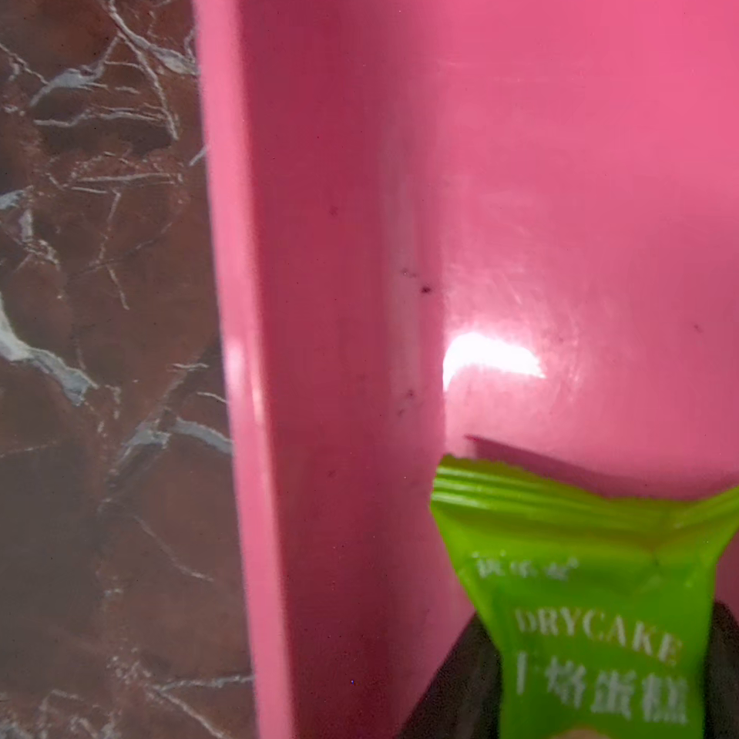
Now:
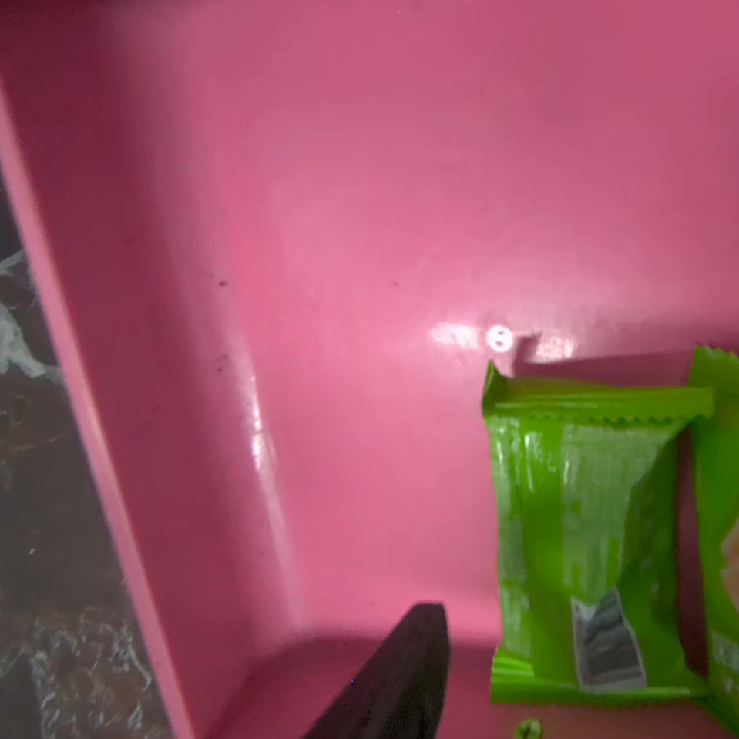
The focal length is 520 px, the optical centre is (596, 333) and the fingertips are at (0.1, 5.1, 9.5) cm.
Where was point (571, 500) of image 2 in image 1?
out of view
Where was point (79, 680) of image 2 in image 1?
out of view
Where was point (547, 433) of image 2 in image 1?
out of view
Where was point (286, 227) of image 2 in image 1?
[528, 222]
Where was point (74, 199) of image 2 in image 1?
[285, 133]
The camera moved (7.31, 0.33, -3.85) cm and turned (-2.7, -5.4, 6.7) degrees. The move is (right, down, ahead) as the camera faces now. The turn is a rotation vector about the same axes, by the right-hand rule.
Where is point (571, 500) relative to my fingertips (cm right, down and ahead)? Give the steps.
In image 1: out of view, so can't triangulate
Estimated depth ≈ 10.6 cm
Right of the camera ≈ -0.5 cm
Down from the camera ≈ 3.2 cm
Offset = (right, down, depth) - fingertips = (-0.5, 3.2, 10.6) - (0.1, 5.1, 9.5) = (-0.6, -1.9, 1.1) cm
Between the fingers? no
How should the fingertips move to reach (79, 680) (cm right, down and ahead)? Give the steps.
In image 1: out of view, so can't triangulate
Estimated depth ≈ 20.3 cm
Right of the camera ≈ -20.2 cm
Down from the camera ≈ 12.7 cm
Offset = (right, down, depth) - fingertips = (-20.2, 12.7, 20.3) - (0.1, 5.1, 9.5) = (-20.3, 7.6, 10.8) cm
Between the fingers? no
